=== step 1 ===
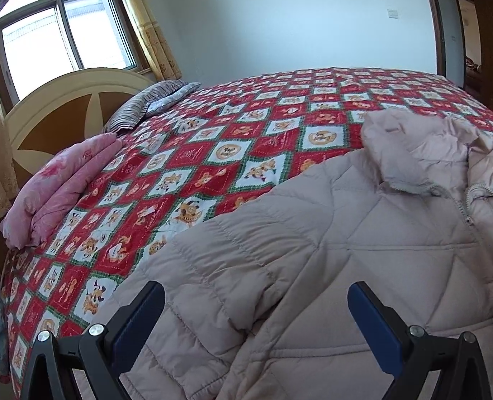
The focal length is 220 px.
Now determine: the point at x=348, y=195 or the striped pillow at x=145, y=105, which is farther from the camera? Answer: The striped pillow at x=145, y=105 is deeper.
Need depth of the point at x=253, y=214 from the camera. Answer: Looks like 8.9 in.
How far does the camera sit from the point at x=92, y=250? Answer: The point at x=92, y=250 sits about 12.4 in away.
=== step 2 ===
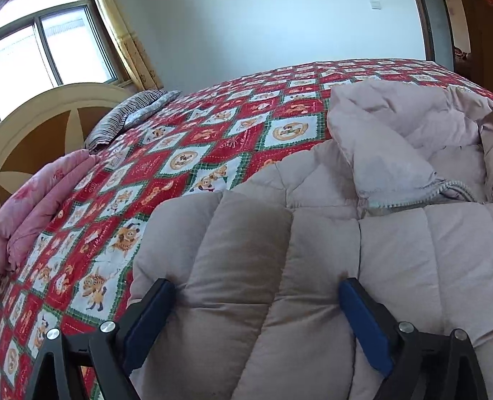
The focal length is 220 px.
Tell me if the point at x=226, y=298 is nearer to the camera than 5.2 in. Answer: Yes.
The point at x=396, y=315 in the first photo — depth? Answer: Looks like 2.6 in.
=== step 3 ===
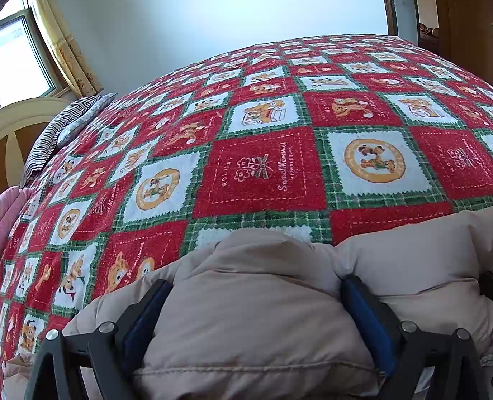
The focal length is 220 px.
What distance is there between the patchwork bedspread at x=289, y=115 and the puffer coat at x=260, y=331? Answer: Best guess: 8.0 in.
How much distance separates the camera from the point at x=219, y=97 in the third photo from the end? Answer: I'd estimate 35.5 in.
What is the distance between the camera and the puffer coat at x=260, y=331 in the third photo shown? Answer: It's 2.3 in away.
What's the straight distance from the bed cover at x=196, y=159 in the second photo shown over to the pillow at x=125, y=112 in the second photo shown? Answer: Somewhere around 39.0 in.
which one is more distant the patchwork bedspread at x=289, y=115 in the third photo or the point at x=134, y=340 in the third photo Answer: The patchwork bedspread at x=289, y=115 in the third photo lies farther out.
